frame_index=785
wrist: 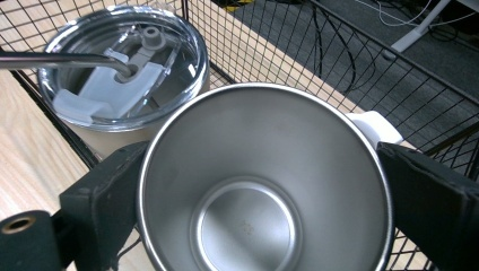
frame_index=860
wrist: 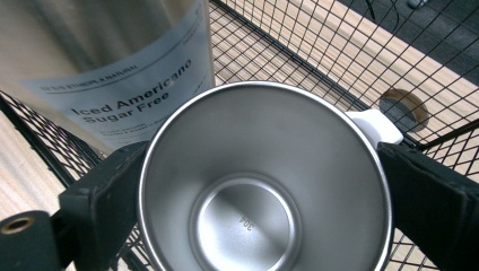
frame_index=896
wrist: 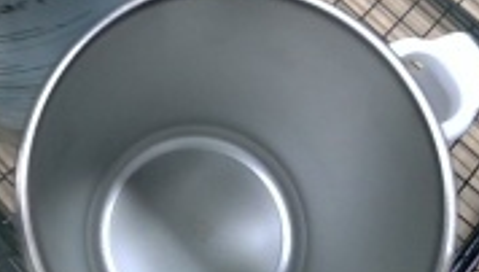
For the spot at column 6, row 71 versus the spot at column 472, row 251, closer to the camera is the spot at column 6, row 71.
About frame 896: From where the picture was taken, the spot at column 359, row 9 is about 27 cm away.
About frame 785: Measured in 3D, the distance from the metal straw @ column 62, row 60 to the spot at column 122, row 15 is 6 cm.
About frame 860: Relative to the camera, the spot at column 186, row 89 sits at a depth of 10 cm.
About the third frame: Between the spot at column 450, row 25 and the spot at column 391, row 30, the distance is 3 cm.
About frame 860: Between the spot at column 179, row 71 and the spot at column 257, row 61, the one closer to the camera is the spot at column 179, row 71.
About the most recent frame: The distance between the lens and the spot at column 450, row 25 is 27 cm.
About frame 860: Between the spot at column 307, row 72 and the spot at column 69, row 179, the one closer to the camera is the spot at column 69, row 179.
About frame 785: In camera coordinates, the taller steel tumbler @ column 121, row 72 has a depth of 13 cm.
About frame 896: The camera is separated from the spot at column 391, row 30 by 27 cm.
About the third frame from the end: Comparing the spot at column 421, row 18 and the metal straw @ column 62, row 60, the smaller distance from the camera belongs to the metal straw @ column 62, row 60.
